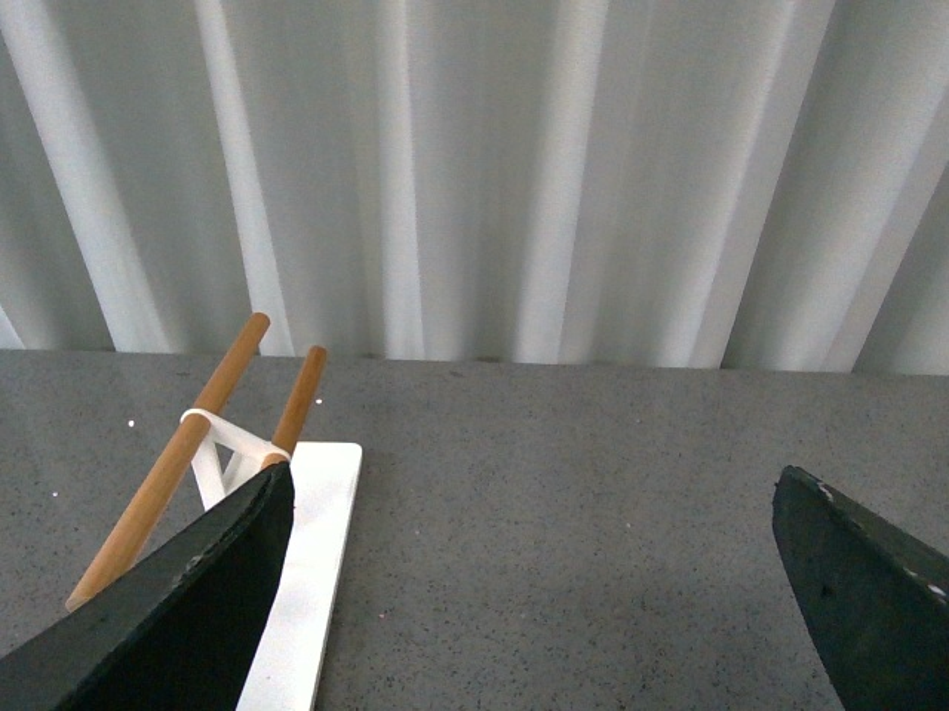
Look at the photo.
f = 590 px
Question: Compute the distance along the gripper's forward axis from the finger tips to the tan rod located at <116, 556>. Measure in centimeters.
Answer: About 9.9 centimeters.

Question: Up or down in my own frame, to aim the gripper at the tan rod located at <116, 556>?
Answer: Down.

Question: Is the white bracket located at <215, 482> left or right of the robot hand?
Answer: Left.

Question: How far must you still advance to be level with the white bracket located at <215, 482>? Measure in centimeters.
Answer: About 20.0 centimeters.

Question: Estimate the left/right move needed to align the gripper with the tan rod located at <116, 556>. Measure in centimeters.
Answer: Left 16.2 centimeters.

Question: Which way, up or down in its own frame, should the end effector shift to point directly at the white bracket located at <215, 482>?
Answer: Down.

